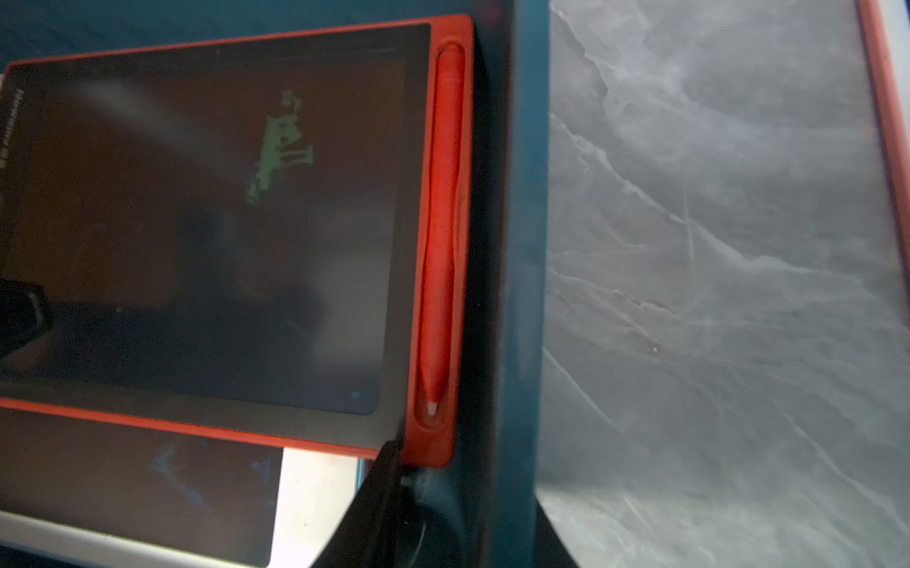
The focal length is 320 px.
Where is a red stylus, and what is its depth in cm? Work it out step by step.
Pixel: (443, 196)
Edge pixels: (431, 415), (450, 44)
Size in the image = √((450 − 431)² + (415 − 44)²) = 371 px
Real size ≈ 11.5 cm
Distance = focal length × real size / size in the image = 320 × 11.5 / 371 = 9.9 cm
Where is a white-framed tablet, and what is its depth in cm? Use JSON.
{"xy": [305, 492], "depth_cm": 10.2}
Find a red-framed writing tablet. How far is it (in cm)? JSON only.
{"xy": [196, 221], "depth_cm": 12.1}
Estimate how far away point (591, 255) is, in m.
0.13
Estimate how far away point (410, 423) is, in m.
0.09
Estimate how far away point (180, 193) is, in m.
0.12
